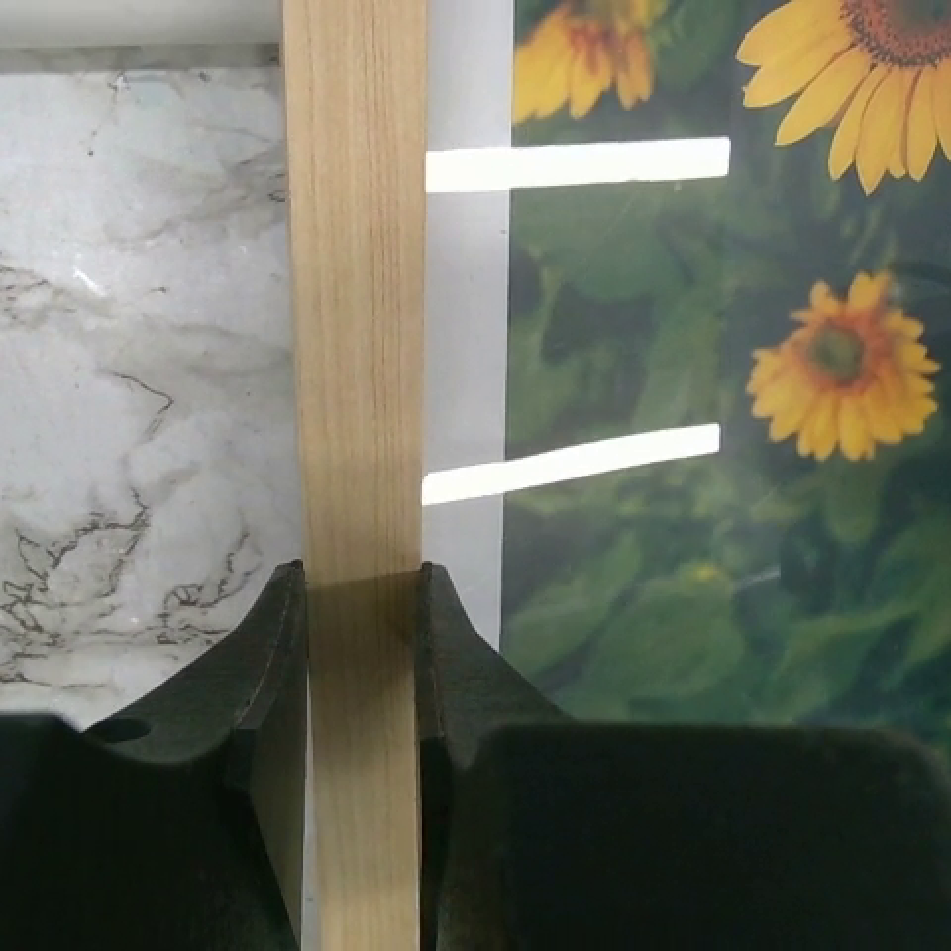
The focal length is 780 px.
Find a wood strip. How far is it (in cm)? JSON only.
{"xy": [353, 54], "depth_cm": 12.0}
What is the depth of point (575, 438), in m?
0.188
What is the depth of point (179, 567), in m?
0.186
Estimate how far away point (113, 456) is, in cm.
17.9
